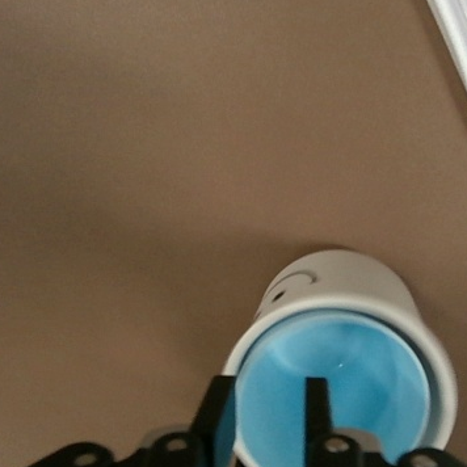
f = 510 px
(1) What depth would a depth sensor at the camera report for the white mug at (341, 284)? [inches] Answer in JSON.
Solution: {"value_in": 7.6}
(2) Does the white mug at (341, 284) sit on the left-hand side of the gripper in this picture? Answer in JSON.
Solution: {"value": false}
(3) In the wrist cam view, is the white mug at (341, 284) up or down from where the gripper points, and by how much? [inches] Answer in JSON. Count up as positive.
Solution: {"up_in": 1.5}
